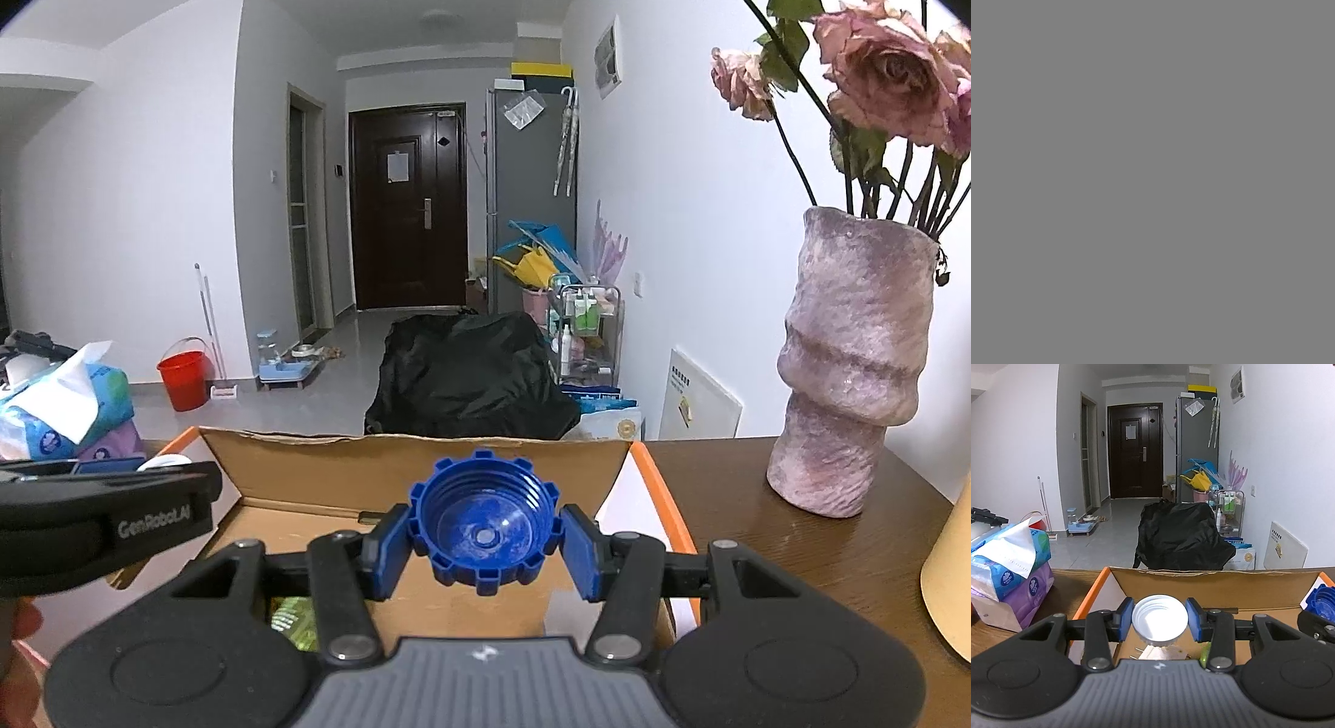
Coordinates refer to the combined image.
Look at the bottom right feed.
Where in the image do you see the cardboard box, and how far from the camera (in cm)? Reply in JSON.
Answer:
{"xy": [1218, 585], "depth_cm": 27.3}

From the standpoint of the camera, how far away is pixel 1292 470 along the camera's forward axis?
915 mm

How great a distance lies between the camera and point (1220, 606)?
0.29 m

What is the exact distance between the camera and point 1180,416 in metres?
2.30

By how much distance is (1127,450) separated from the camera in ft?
13.32

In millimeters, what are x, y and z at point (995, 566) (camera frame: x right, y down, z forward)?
(-199, 24, 209)

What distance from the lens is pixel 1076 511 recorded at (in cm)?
283.7

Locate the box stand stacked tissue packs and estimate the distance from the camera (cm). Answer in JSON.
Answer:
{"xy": [1008, 571], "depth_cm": 22.1}

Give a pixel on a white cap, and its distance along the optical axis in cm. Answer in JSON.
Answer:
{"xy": [1160, 621], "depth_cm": 13.3}

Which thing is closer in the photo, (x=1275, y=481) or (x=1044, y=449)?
(x=1275, y=481)

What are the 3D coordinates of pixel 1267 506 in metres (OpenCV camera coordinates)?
(0.777, -0.276, 1.267)

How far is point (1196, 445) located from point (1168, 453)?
1.75 meters

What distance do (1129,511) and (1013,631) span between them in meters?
3.37

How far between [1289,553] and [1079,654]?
45.24 inches

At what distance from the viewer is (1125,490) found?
14.527 feet

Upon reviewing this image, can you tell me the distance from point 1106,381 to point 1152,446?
181.4cm

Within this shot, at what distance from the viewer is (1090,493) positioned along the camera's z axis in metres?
3.58

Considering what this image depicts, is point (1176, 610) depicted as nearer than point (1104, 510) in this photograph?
Yes

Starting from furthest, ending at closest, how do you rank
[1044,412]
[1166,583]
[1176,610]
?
[1044,412], [1166,583], [1176,610]

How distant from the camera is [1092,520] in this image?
9.410 feet
